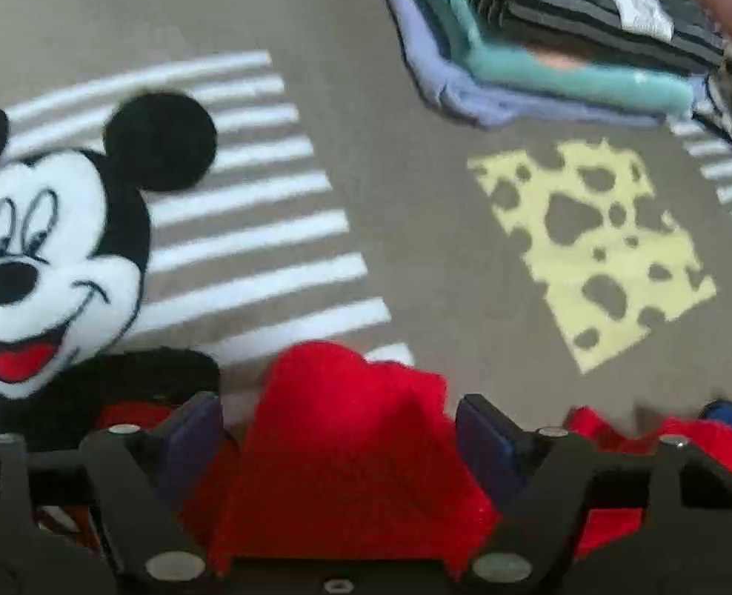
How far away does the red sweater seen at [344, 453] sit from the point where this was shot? 17.3 cm
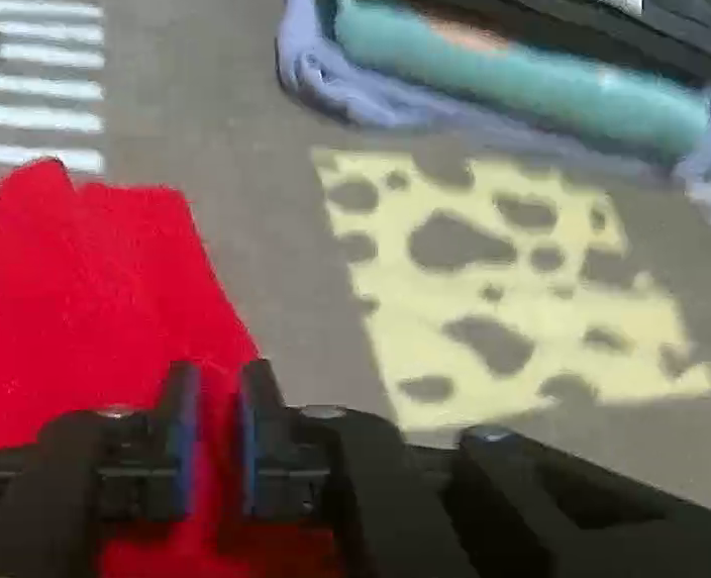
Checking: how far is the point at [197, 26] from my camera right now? 34.1 cm
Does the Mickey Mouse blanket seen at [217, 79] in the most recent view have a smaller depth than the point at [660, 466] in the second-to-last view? No
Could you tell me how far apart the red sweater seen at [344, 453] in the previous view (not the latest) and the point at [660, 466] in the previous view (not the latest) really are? 10.9 cm
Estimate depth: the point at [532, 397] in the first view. 23.8 cm
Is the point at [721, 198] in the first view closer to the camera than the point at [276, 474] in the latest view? No
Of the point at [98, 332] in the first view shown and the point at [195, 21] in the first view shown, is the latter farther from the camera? Yes
